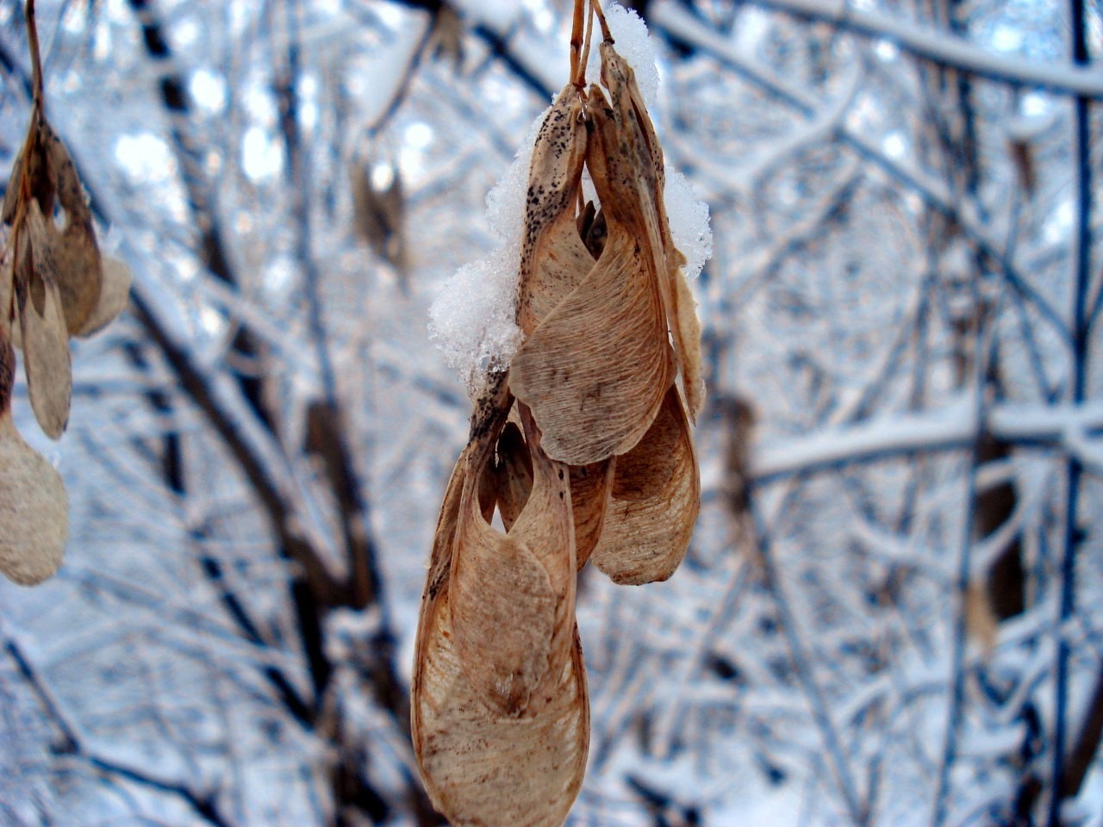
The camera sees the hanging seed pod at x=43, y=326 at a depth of 109 millimeters.
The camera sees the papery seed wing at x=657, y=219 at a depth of 94 millimeters.
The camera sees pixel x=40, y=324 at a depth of 109 millimeters.
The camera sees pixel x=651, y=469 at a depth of 97 millimeters.
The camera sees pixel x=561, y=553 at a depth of 87 millimeters.
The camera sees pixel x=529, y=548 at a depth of 88 millimeters.
